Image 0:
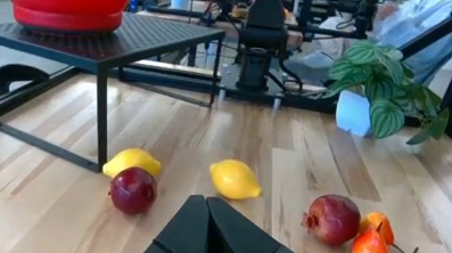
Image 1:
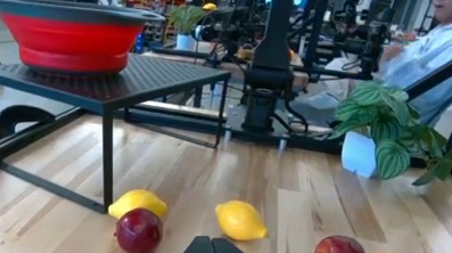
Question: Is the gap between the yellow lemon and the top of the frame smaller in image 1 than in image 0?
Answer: no

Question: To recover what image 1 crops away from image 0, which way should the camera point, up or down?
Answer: down

